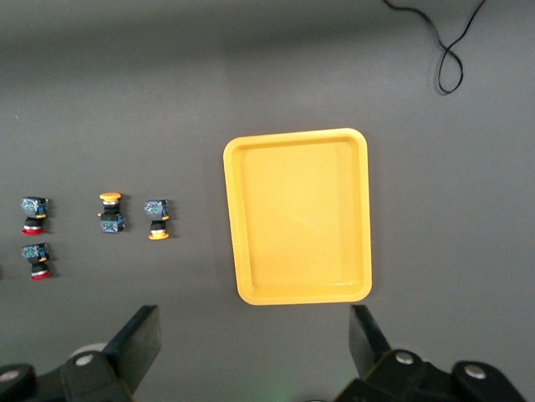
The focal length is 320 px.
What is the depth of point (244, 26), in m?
0.595
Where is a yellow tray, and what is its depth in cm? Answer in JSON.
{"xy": [298, 184], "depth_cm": 63.3}
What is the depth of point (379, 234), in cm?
63.5
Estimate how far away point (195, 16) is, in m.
0.601
